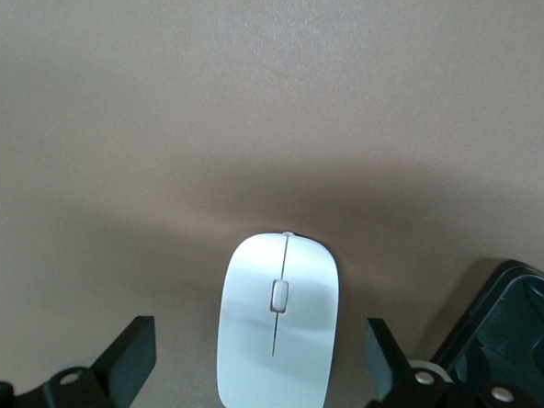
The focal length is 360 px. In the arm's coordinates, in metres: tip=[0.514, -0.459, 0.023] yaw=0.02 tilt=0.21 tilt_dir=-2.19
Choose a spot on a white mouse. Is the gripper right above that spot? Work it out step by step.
White mouse: at (281, 289)
Spot straight below the gripper: (266, 307)
Gap right in the image ≈ 0.007 m
Gap up in the image ≈ 0.009 m
Image right, in the arm's axes = (cos(yaw), sin(yaw)) = (cos(0.02), sin(0.02)) = (1.000, 0.020)
Image up, in the arm's axes = (-sin(yaw), cos(yaw)) = (-0.020, 1.000)
Move = gap right × image right + gap up × image up = 0.007 × (1.000, 0.020) + 0.009 × (-0.020, 1.000) = (0.007, 0.009) m
Goal = tip + move = (0.514, -0.459) + (0.007, 0.009) = (0.521, -0.450) m
Length of the move = √(0.007² + 0.009²) = 0.011 m
Lined up (within 0.02 m)? 0.011 < 0.02, so yes
